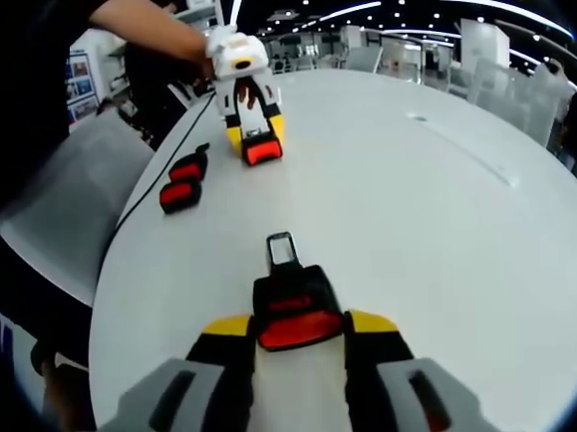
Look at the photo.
What's the z-distance of point (381, 308) from the camera? Use cm. Just the number.
Answer: 12.1
Next: point (389, 123) or point (137, 325), which is closer to the camera?
Answer: point (137, 325)
How far back from the lens is point (129, 119)? Use cm. Just the number.
Answer: 92.2
Which one is more distant from the lens: point (368, 86) or point (136, 222)?
Answer: point (368, 86)
